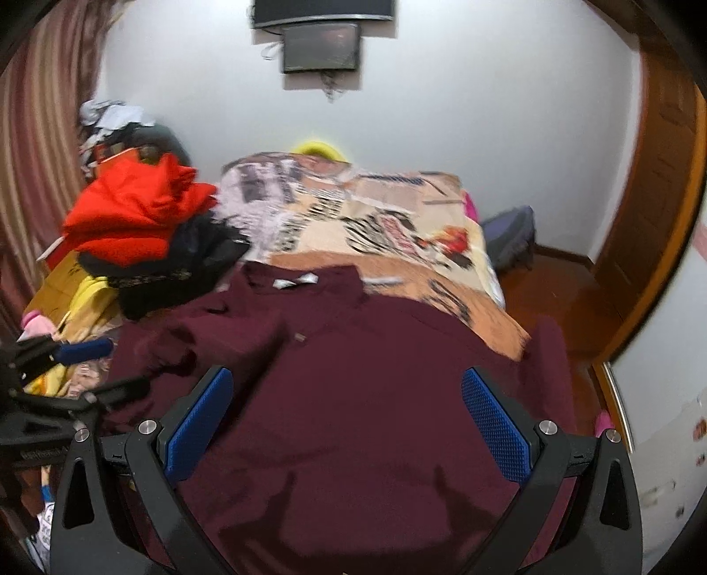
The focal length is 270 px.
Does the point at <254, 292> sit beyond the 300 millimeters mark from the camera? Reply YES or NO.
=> YES
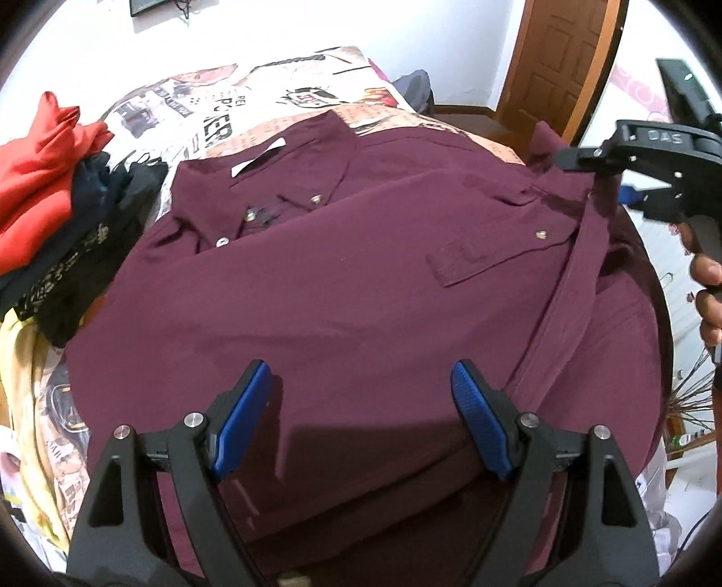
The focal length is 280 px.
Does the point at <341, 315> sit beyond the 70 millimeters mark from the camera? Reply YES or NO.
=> YES
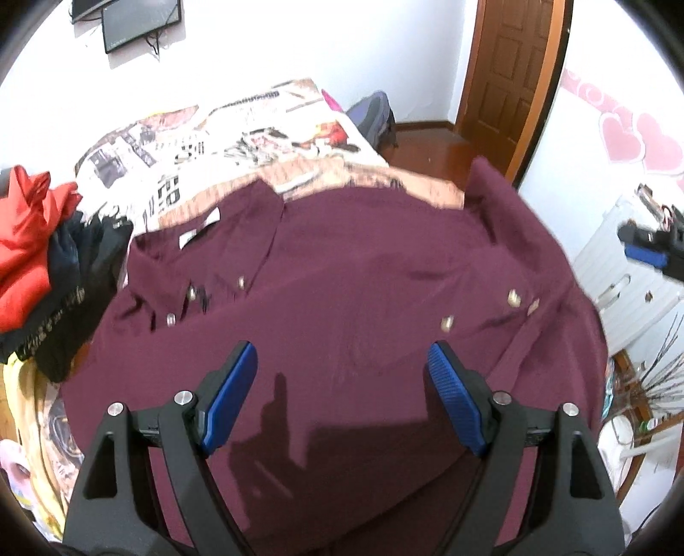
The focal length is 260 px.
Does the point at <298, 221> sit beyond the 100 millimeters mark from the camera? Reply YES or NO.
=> YES
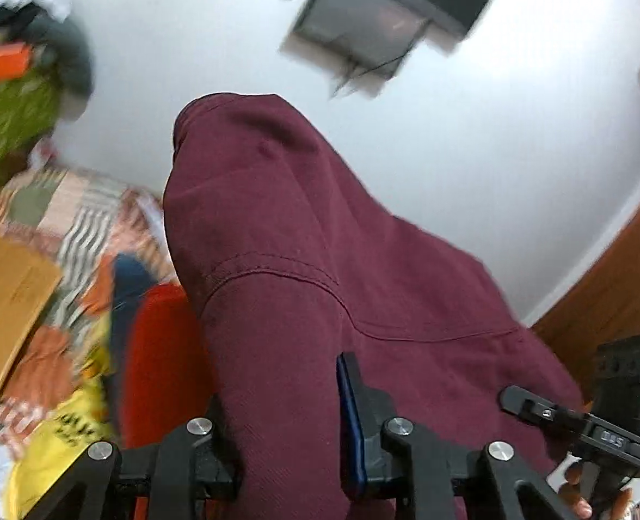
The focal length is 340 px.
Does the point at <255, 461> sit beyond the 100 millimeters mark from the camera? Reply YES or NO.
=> NO
